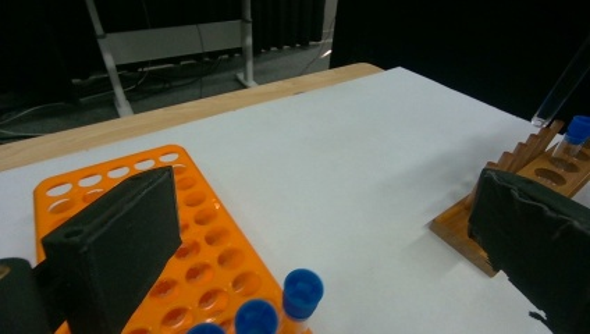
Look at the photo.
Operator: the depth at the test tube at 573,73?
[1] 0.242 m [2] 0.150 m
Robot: [1] 0.242 m
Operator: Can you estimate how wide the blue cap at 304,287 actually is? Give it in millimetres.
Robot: 15 mm
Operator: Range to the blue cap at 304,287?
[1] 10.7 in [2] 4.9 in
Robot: [2] 4.9 in
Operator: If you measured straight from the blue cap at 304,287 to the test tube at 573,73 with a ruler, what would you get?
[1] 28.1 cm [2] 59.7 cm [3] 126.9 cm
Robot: [1] 28.1 cm
